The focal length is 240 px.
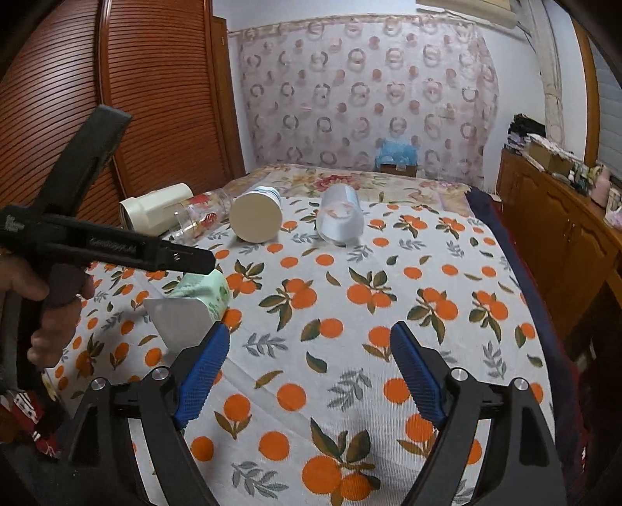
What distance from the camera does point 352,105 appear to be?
5.676 feet

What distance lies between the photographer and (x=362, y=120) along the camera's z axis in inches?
70.31

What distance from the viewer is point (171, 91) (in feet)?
2.620

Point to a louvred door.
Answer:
(97, 97)

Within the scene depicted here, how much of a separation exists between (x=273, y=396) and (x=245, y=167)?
2.575 metres

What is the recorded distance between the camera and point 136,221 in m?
0.300

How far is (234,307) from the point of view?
0.227 m

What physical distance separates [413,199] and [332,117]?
130.2 cm

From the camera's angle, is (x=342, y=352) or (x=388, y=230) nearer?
(x=342, y=352)

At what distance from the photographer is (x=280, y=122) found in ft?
6.564

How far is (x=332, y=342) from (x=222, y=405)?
0.334 feet

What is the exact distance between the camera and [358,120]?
70.81 inches

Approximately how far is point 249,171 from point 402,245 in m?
2.443

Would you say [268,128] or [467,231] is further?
[268,128]

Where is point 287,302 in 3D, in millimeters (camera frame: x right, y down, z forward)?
(-22, 38, 229)

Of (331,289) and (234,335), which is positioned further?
(331,289)

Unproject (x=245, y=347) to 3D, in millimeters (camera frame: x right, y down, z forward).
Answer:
(-54, 72, 189)

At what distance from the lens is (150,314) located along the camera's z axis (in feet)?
0.520
